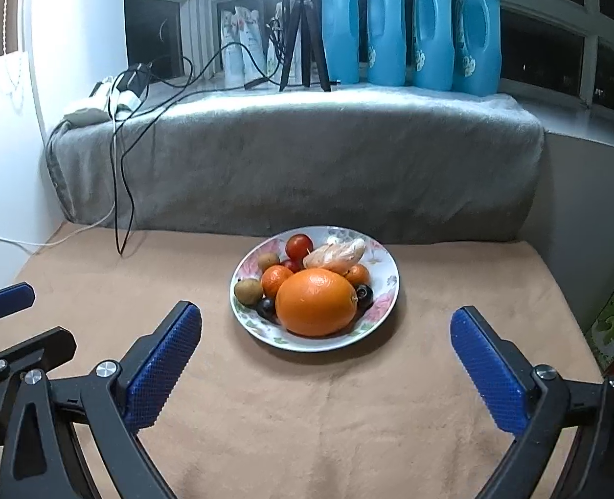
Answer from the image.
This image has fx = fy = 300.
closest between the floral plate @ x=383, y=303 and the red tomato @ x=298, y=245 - the floral plate
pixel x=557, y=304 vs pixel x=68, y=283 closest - pixel x=557, y=304
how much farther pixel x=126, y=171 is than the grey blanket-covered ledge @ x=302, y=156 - 56 mm
